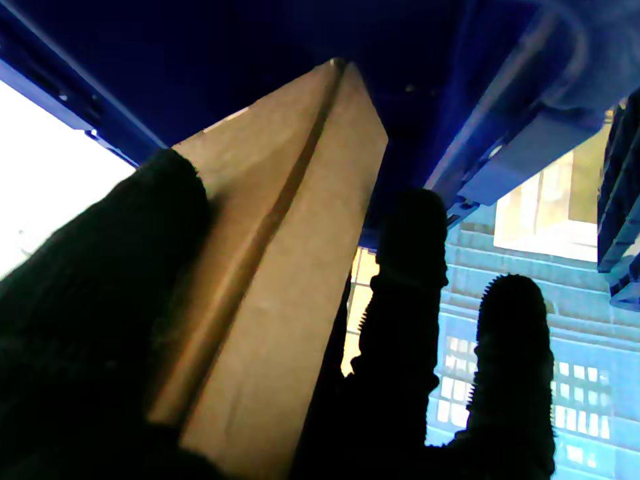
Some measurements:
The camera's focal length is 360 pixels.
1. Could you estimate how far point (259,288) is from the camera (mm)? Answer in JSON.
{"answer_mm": 80}
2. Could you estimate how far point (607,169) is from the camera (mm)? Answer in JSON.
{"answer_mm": 258}
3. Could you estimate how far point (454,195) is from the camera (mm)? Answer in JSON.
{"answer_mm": 161}
